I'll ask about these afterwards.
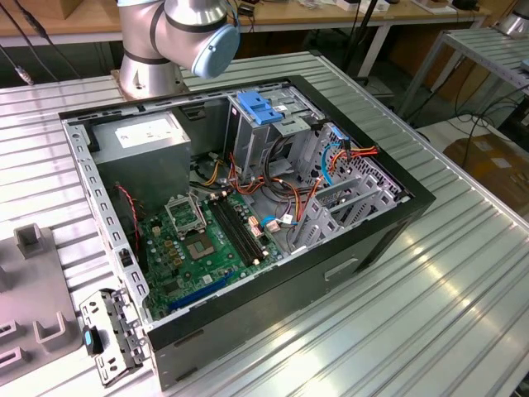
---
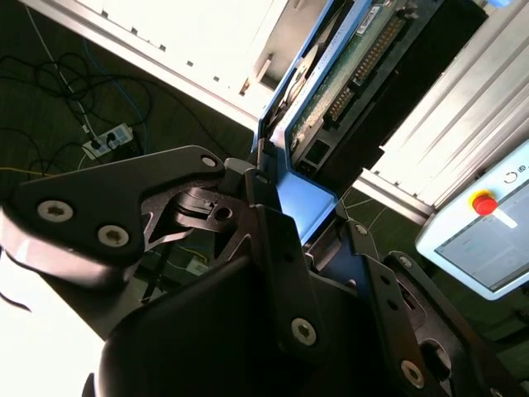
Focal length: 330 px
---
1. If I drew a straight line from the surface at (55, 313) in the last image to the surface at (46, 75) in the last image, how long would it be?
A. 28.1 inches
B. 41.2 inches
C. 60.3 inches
C
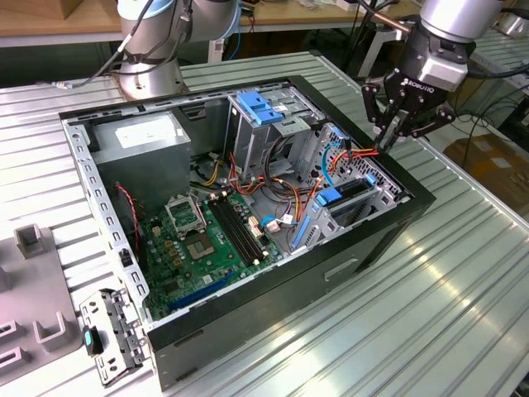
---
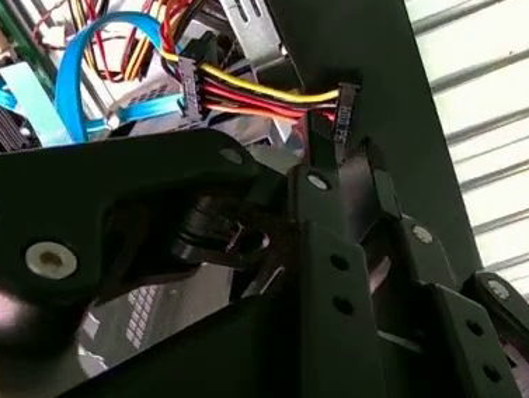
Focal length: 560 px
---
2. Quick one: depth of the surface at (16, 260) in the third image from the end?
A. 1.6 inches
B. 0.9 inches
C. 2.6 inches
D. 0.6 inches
C
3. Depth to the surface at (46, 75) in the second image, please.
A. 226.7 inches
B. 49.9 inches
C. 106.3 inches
B
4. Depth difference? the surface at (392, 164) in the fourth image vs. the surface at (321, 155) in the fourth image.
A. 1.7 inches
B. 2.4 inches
A
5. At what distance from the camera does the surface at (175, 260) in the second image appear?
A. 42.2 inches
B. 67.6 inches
B
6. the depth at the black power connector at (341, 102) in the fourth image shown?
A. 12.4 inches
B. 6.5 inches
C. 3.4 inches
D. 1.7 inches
B
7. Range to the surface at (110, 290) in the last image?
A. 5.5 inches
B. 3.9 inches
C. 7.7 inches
B
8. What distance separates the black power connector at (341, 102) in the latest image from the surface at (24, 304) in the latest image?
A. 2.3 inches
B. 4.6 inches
B
